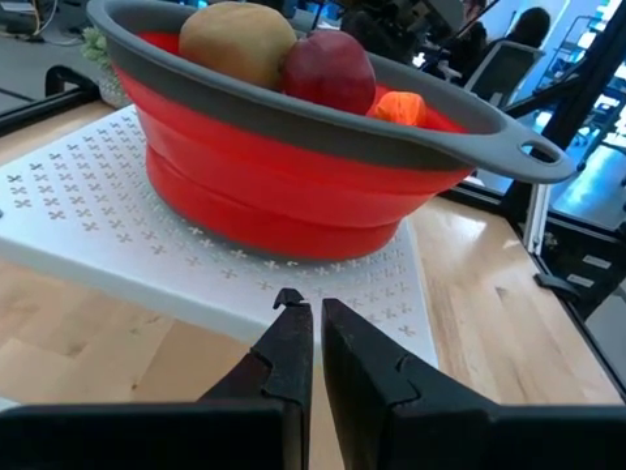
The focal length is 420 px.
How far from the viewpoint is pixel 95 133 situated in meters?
0.262

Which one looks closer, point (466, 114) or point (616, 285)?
point (466, 114)

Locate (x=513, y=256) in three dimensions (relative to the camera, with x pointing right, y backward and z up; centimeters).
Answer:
(29.0, -64.2, -3.2)

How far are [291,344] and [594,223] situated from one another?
0.921 metres

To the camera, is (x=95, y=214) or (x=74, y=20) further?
(x=74, y=20)

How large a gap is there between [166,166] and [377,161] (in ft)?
0.330

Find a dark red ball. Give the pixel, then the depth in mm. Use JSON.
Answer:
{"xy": [330, 68], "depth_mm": 200}

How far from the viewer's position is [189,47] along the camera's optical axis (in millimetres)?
230

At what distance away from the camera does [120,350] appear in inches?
11.45

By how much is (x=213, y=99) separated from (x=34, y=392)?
9.02 inches

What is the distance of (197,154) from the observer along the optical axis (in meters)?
0.162

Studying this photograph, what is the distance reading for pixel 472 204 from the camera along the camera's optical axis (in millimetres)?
773

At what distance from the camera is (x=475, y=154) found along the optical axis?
138 millimetres

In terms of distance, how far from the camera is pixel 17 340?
27.1cm

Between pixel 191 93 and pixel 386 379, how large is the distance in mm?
113

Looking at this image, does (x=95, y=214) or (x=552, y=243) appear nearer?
(x=95, y=214)

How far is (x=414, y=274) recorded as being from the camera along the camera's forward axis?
0.758 feet

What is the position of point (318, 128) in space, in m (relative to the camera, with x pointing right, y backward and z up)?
(0.002, -0.133, 0.033)
